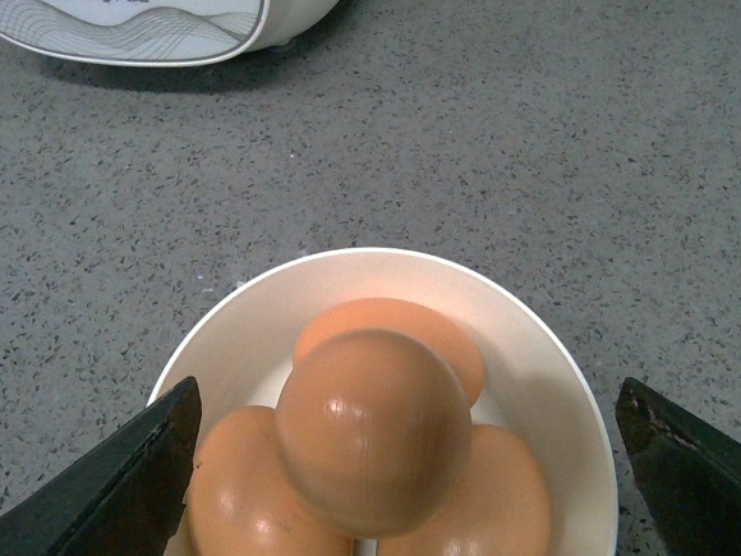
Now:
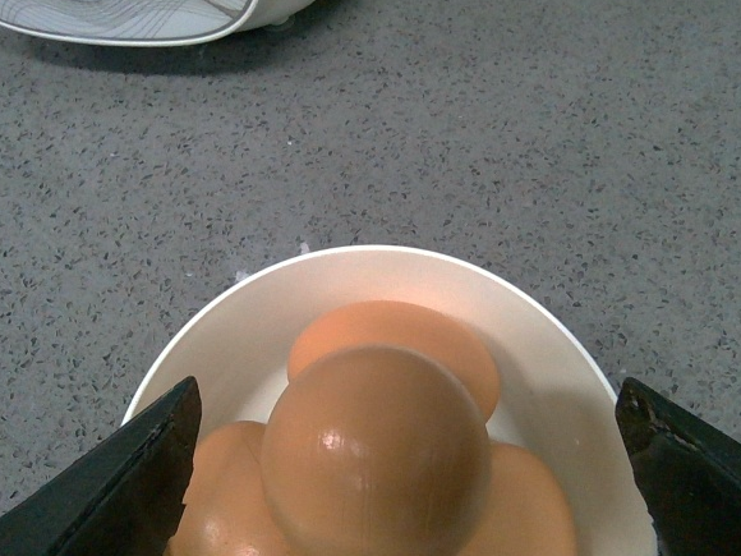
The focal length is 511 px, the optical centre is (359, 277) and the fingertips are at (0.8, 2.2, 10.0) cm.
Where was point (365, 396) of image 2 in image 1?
[364, 369]
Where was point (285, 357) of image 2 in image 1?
[289, 350]
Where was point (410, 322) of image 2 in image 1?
[403, 315]
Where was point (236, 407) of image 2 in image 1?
[246, 394]
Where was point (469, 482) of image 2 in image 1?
[452, 443]
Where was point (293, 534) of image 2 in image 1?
[302, 486]
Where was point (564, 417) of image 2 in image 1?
[541, 401]
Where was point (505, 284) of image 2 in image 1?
[491, 284]
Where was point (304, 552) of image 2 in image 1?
[312, 503]
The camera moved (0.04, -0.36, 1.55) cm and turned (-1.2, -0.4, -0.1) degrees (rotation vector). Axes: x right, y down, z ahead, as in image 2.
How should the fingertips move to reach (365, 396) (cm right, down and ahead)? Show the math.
Same point in image 1: (364, 369)
Lens distortion: small
With the camera's turn undone = (364, 369) rotated by (1.2, 0.4, 0.1) degrees = (367, 358)
Disparity in y = 358 - 396 = -38 px
Pixels from centre = 358 - 277 = 81 px
Depth = (focal length × move down - pixels from centre × move ahead) / disparity = (511 × (-0.36) - 81 × 1.55) / (-38) = (-183.96 - 125.55) / (-38) = -309.51 / (-38) = 8.1 cm
Right of the camera = (x - centre x) × depth / focal length = (365 - 359) × 8.1 / 511 = 0.1 cm
Down from the camera = (y - centre y) × depth / focal length = (396 - 277) × 8.1 / 511 = 1.9 cm
Offset = (right, down, depth) - fingertips = (0.1, 1.9, 8.1) - (0.8, 2.2, 10.0) = (-0.7, -0.3, -1.9) cm
If I closed now, would that point be between the fingertips? maybe
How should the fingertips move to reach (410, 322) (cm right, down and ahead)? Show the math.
Same point in image 1: (403, 315)
Lens distortion: small
With the camera's turn undone = (403, 315) rotated by (1.2, 0.4, 0.1) degrees = (406, 304)
Disparity in y = 304 - 322 = -18 px
Pixels from centre = 304 - 277 = 27 px
Depth = (focal length × move down - pixels from centre × move ahead) / disparity = (511 × (-0.36) - 27 × 1.55) / (-18) = (-183.96 - 41.85) / (-18) = -225.81 / (-18) = 12.5 cm
Right of the camera = (x - centre x) × depth / focal length = (410 - 359) × 12.5 / 511 = 1.2 cm
Down from the camera = (y - centre y) × depth / focal length = (322 - 277) × 12.5 / 511 = 1.1 cm
Offset = (right, down, depth) - fingertips = (1.2, 1.1, 12.5) - (0.8, 2.2, 10.0) = (0.4, -1.1, 2.5) cm
If I closed now, would that point be between the fingertips? no
